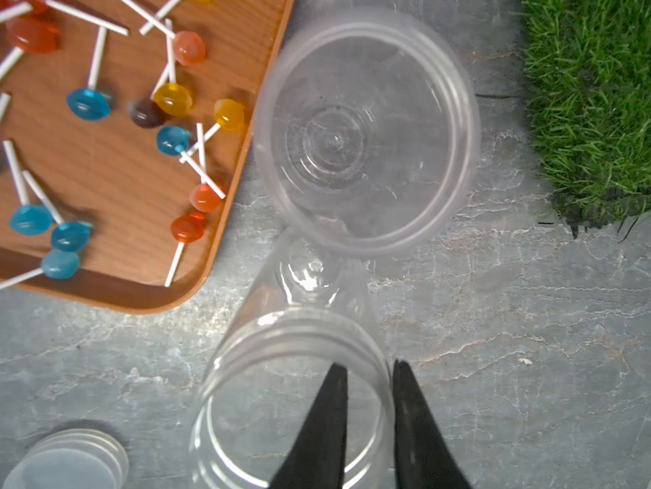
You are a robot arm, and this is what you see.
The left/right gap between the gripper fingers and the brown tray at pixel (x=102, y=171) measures 13.8 centimetres left.
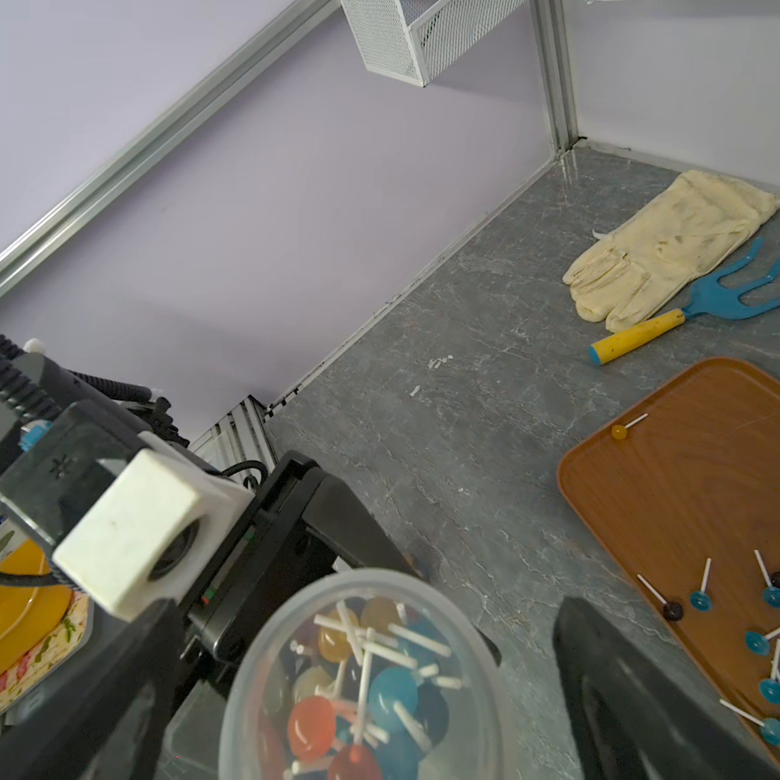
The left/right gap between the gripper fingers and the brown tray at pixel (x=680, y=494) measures 29.4 centimetres right.
